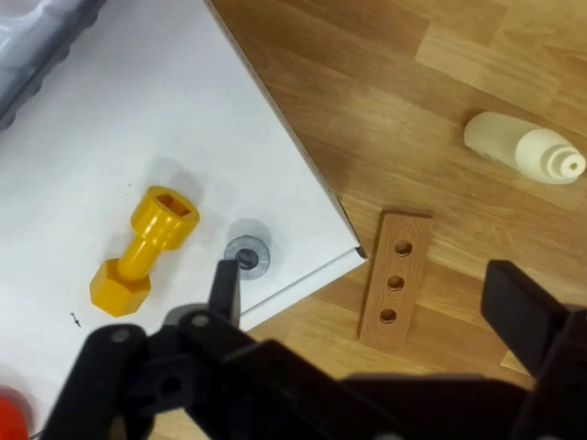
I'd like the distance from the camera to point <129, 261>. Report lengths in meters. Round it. Point <129, 261> has a depth from the camera of 0.23m.
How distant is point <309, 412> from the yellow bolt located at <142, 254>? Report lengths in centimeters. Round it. The actual distance between the yellow bolt located at <142, 254> and point <309, 412> is close to 17cm.
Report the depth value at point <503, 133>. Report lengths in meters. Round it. Seen from the camera, point <503, 133> lies at a depth of 0.29m.
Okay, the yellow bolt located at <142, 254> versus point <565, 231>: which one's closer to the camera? When the yellow bolt located at <142, 254> and point <565, 231> are compared by distance to the camera, the closer is the yellow bolt located at <142, 254>.
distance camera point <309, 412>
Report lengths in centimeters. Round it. From the lens, point <309, 412> is about 8cm away.
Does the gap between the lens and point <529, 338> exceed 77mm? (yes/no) Yes
